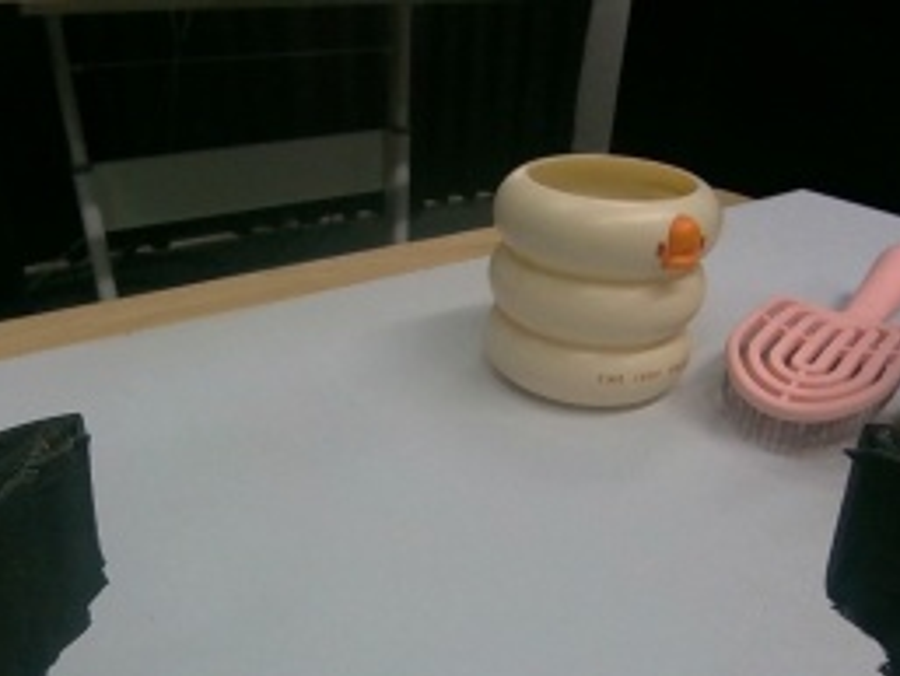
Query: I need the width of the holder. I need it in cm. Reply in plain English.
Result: I'd say 9.8 cm.
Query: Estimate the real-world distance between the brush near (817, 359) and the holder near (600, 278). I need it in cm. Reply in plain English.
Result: Around 11.5 cm.
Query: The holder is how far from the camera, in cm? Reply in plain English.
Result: The depth is 32.9 cm.
